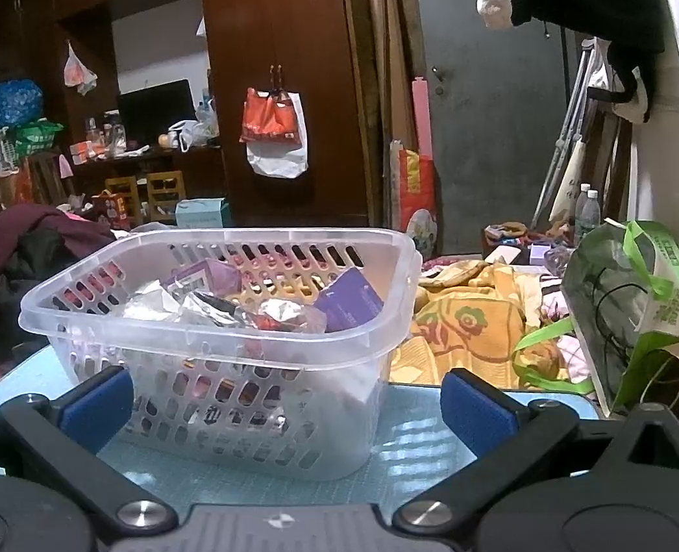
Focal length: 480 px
Is the table at column 424, row 447 more in the foreground than the spot at column 16, row 24? Return a boolean. -> True
dist the spot at column 471, row 238 to the table at column 424, row 447? (Unit: m) -> 2.49
Find which of the spot at column 276, row 103 and the spot at column 471, row 238 lies farther from the camera. -> spot at column 471, row 238
If I'm looking through this camera, how far away is the spot at column 61, row 65? (Unit: m) -> 2.64
How far is the spot at column 50, row 171 from where the picture was taken? (Unit: m) -> 2.77
I'd like the distance from the camera to the spot at column 489, row 284. (Unit: m) -> 1.16
How far is the spot at column 432, row 289 from me, looking through this camera? (Unit: m) -> 1.17
